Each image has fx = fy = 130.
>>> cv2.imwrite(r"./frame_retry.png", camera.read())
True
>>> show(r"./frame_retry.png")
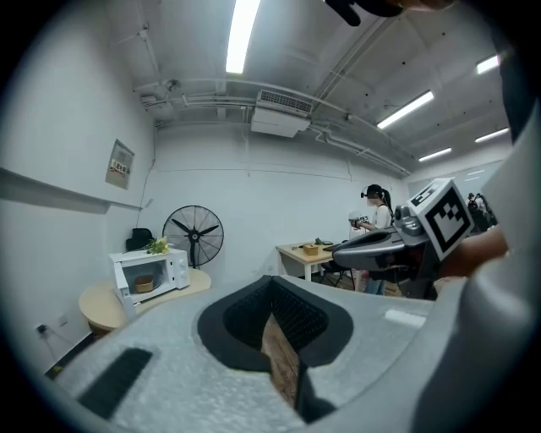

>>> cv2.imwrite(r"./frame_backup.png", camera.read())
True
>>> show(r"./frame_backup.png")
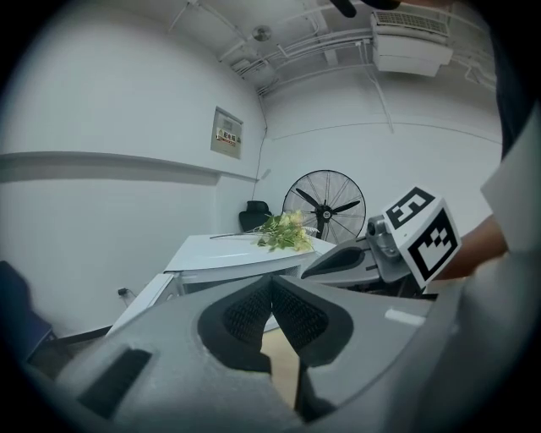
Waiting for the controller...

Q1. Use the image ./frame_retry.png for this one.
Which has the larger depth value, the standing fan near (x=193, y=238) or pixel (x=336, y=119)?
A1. pixel (x=336, y=119)

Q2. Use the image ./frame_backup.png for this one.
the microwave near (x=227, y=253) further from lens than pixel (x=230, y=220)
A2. no

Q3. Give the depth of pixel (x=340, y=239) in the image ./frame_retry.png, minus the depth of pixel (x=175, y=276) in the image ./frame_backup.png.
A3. 8.4 feet

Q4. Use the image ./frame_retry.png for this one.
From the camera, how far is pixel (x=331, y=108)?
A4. 6.6 feet

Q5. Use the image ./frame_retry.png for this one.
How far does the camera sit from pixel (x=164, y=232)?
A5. 4.2 feet

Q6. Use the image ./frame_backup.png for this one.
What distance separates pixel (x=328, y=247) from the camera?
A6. 1.2 feet

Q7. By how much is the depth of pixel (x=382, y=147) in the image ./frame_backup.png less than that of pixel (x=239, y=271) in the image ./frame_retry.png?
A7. 3.1 feet

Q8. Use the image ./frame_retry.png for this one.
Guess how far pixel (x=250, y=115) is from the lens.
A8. 7.0 feet

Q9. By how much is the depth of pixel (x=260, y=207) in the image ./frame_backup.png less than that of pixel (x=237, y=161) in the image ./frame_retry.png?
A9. 1.4 feet

